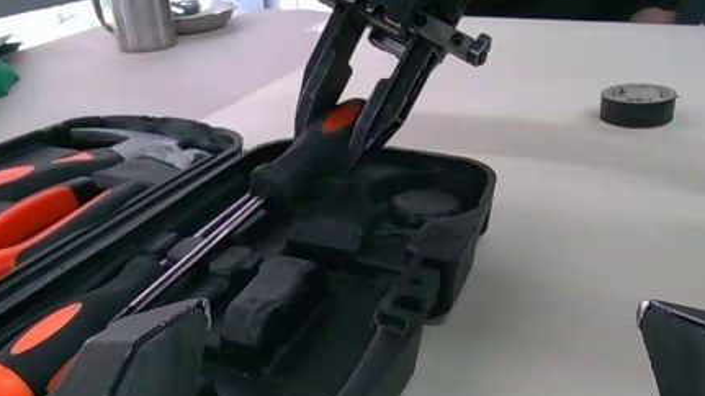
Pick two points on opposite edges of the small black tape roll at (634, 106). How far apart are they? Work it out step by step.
Actual size ≈ 4.9 cm
Endpoints: (601, 106), (674, 106)
Apparent size = 674 − 601 = 73 px
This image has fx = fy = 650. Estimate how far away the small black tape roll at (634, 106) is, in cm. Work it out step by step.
Depth = focal length × actual size ÷ apparent size = 650 × 4.9 ÷ 73 = 43.6 cm
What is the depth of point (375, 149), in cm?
30.8
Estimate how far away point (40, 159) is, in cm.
36.8
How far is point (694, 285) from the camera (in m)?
0.271
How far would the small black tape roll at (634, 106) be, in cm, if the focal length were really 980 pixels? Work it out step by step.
Depth = focal length × actual size ÷ apparent size = 980 × 4.9 ÷ 73 = 65.8 cm
